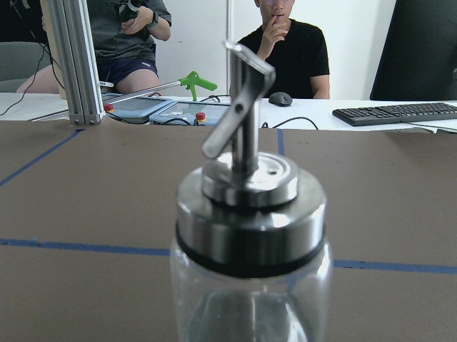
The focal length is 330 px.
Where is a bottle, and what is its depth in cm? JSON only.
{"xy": [251, 258], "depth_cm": 9.5}
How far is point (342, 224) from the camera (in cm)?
37.8
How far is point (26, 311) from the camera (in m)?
0.266
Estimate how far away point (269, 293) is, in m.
0.100
